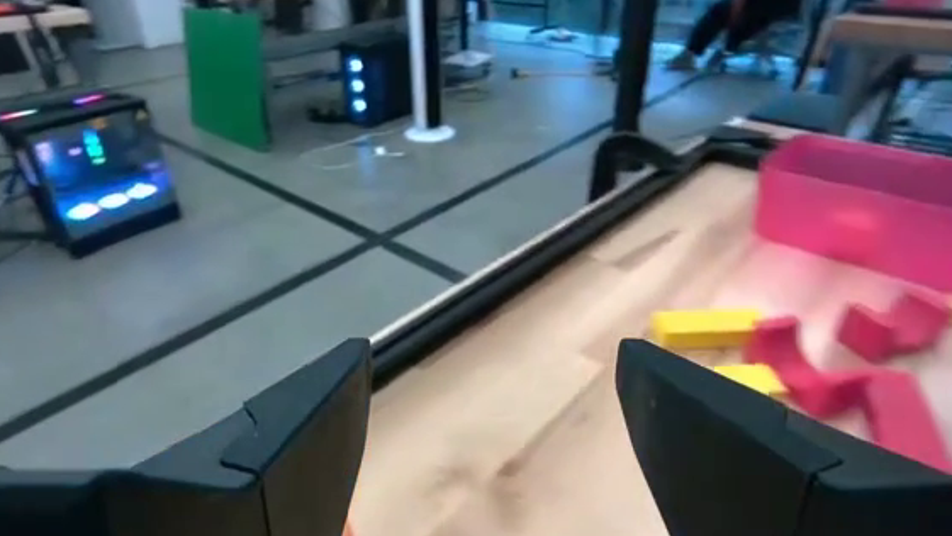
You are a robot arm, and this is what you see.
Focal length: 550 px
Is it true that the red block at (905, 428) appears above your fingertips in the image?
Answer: No.
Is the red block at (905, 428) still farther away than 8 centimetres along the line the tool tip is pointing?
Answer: Yes
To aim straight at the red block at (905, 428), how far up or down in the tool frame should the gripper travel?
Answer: Shift 12.7 centimetres down to line up.
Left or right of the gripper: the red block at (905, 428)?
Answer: I'd say right.
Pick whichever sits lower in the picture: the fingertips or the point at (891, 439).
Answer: In the picture, the point at (891, 439) appears lower than the fingertips.
